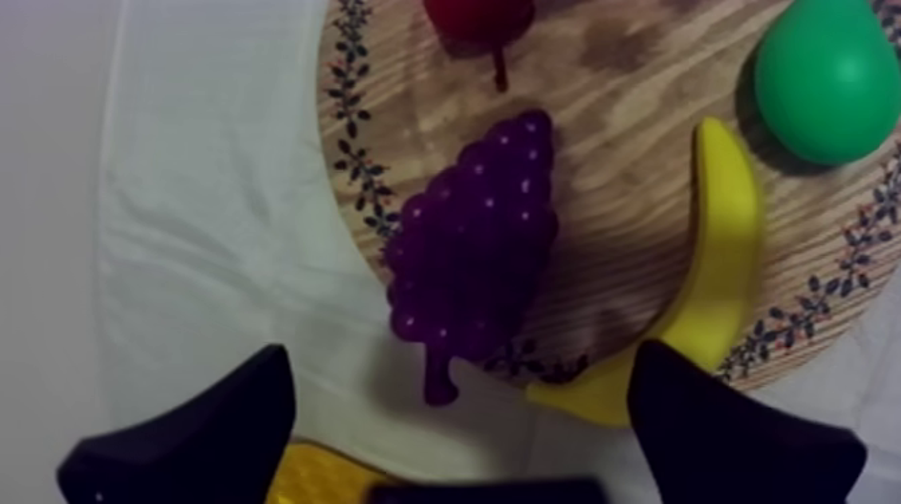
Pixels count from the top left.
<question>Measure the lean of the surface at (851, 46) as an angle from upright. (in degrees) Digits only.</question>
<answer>78</answer>
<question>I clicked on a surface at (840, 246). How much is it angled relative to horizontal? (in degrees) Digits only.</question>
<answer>9</answer>
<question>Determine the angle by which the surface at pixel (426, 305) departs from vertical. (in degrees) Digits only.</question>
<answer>85</answer>
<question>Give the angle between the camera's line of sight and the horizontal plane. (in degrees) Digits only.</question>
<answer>68</answer>
